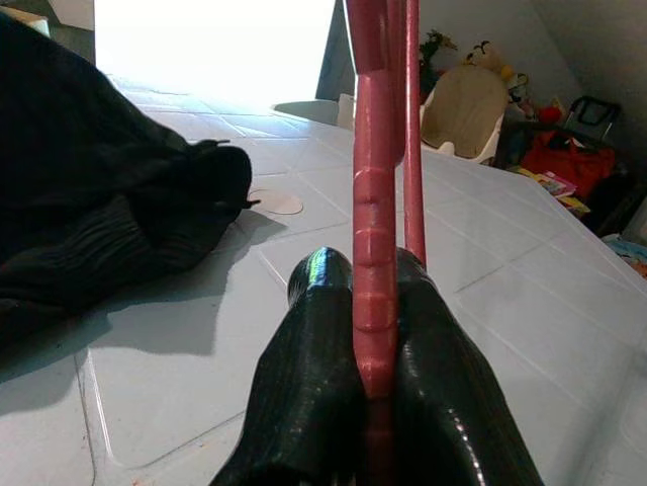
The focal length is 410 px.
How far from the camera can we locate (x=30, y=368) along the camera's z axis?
0.146 metres

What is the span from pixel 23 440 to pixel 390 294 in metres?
0.129

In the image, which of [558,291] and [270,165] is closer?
[558,291]

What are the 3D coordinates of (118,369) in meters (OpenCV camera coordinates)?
(-0.077, 0.049, 0.154)

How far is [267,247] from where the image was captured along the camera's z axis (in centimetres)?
26.2

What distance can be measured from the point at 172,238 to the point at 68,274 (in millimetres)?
55

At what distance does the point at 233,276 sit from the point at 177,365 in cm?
6.8

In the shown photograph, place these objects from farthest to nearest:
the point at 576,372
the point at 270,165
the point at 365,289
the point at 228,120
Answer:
the point at 228,120
the point at 270,165
the point at 576,372
the point at 365,289

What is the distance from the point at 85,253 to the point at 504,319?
0.237m

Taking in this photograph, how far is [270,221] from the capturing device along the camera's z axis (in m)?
0.299

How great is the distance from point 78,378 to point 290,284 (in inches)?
4.01

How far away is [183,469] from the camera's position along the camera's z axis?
0.421ft

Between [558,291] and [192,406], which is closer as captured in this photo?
[192,406]

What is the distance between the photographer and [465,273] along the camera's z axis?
0.303m

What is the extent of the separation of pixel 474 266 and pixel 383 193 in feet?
0.911

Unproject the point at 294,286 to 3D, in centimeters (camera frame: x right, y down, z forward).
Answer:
(-0.6, 1.0, 8.7)

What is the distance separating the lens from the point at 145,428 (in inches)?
5.40

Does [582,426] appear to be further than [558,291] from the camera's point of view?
No

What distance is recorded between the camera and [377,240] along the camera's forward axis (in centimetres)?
6.3

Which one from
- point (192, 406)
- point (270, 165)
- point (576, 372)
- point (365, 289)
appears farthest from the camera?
point (270, 165)

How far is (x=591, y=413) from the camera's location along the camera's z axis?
7.84 inches

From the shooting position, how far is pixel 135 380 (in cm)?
15.2

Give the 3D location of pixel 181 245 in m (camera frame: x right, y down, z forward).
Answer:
(-0.074, 0.004, 0.214)
